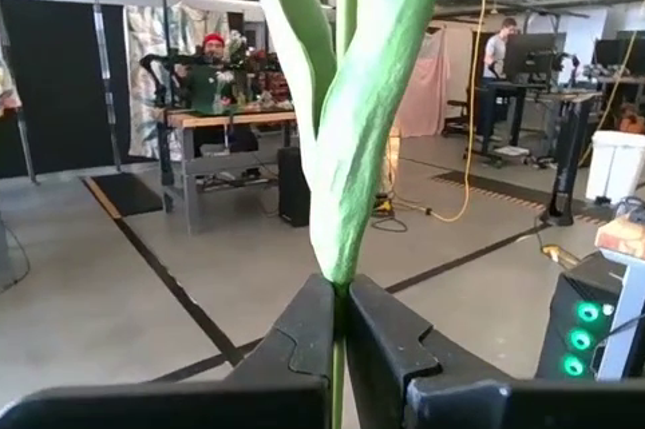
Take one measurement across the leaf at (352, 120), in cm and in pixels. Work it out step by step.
Physical size ≈ 1.6 cm
Edges: (321, 111), (388, 131)
Apparent size = √((388 − 321)² + (131 − 111)²) = 70 px
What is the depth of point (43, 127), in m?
4.51
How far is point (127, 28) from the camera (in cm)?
469.0
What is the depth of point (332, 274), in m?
0.10
